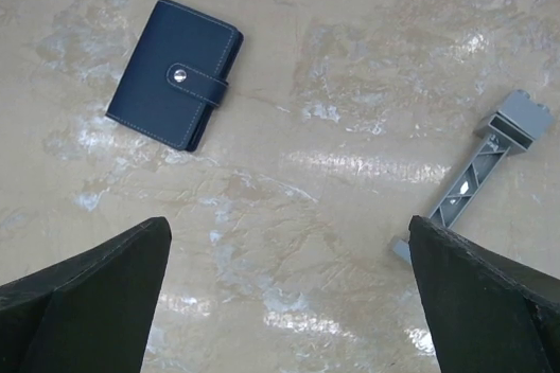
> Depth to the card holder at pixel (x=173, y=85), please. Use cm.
31.3cm
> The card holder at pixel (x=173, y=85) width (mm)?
80mm
